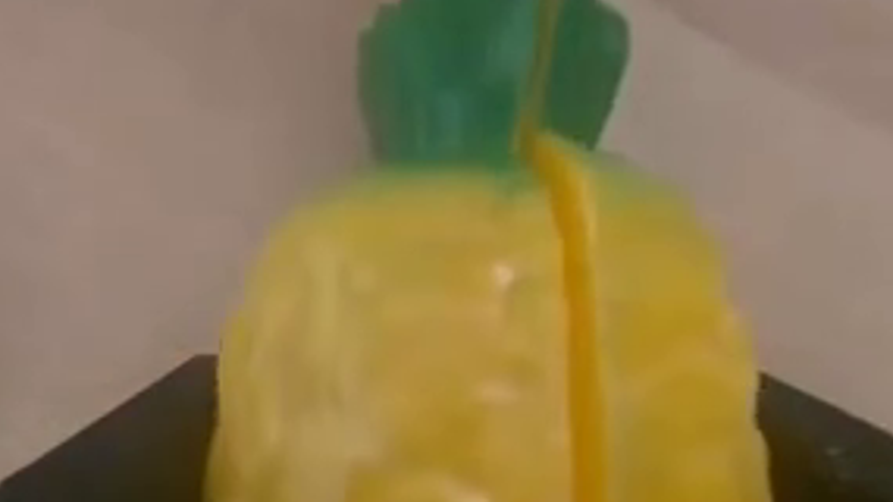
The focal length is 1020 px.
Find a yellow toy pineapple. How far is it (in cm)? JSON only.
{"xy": [490, 484], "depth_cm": 7.5}
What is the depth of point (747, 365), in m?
0.086
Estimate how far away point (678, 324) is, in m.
0.084
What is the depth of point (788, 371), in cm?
9.1
